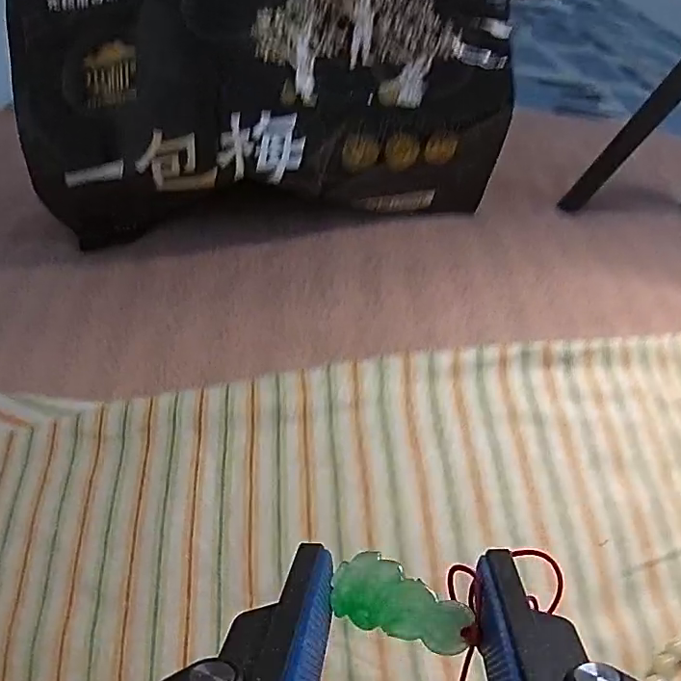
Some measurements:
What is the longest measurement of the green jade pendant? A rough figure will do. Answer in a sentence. Measured along its longest side, the green jade pendant is about 3 centimeters.
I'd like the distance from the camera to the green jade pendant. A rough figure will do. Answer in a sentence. The green jade pendant sits 11 centimeters from the camera.
